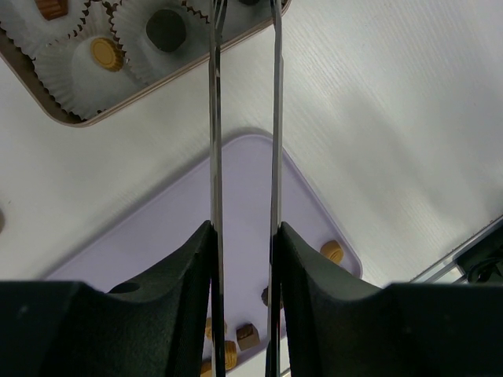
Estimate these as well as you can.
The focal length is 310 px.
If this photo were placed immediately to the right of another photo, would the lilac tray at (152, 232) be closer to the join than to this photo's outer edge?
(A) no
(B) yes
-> B
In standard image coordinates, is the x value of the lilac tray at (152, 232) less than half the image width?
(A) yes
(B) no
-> A
